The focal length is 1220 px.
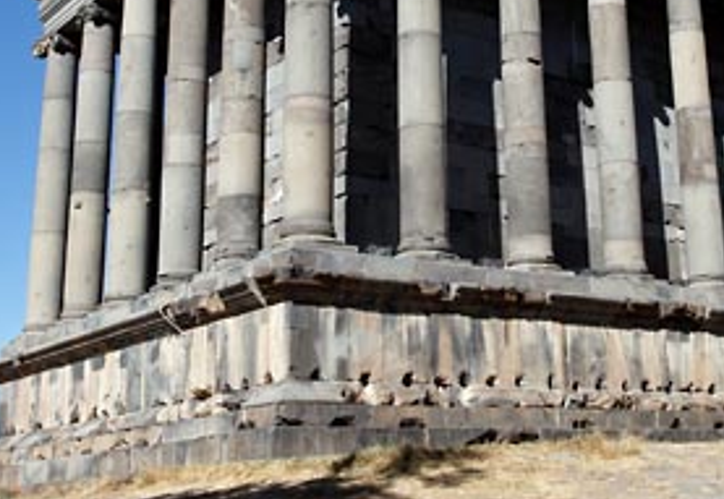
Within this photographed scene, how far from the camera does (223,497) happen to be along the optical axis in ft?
45.3

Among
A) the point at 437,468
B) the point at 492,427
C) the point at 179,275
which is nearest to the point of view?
the point at 437,468

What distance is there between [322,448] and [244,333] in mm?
2385

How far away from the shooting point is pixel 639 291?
20.2m

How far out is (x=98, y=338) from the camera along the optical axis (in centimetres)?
2125

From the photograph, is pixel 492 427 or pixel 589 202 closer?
pixel 492 427

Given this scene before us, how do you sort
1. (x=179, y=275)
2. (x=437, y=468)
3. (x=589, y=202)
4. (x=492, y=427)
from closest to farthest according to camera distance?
(x=437, y=468) → (x=492, y=427) → (x=179, y=275) → (x=589, y=202)

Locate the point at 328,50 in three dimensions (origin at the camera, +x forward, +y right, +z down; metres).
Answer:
(18.87, -0.53, -3.09)

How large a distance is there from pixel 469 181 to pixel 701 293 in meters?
4.90

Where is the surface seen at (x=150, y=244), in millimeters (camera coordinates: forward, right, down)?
(26245, -4405, -147)

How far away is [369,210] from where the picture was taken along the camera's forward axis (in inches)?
869

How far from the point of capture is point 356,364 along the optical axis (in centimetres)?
1728

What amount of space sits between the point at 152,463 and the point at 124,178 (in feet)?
23.1

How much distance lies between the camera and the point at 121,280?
22157mm

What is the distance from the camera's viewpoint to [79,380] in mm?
22253

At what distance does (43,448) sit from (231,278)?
6632 mm

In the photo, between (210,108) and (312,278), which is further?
(210,108)

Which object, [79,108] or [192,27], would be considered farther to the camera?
[79,108]

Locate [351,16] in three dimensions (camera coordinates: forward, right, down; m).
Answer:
(22.93, -0.21, -4.41)

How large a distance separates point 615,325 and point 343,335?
5252mm

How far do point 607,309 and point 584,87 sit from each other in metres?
7.36

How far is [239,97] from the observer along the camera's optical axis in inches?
789

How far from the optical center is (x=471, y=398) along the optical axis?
18.0 meters
